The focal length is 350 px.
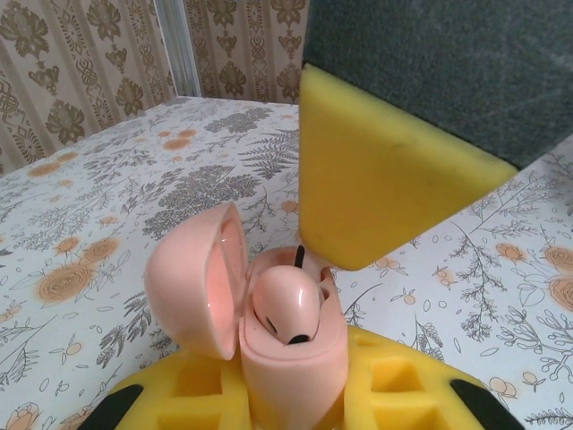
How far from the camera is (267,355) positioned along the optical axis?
0.199 feet

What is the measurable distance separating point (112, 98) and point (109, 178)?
0.913ft

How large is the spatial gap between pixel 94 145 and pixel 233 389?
0.579m

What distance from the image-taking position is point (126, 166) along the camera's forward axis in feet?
1.550

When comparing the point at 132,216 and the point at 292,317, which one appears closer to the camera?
the point at 292,317

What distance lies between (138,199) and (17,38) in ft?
1.082

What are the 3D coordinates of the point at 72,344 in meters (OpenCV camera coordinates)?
(-0.151, 0.090, 0.241)

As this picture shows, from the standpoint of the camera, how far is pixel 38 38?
20.24 inches

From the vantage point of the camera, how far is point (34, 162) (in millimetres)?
503

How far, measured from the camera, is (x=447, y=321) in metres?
0.237

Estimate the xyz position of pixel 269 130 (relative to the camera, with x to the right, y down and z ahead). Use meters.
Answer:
(-0.031, -0.133, 0.545)

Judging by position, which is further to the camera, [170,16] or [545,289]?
[170,16]

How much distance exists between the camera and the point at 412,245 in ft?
0.991

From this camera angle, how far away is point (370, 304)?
254 mm

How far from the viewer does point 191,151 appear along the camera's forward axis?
19.64 inches

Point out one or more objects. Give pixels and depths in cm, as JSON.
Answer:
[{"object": "charging case", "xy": [286, 358], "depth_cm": 6.0}]

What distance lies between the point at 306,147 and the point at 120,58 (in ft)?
2.362

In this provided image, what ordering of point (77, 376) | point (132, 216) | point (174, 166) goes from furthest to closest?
point (174, 166) > point (132, 216) > point (77, 376)
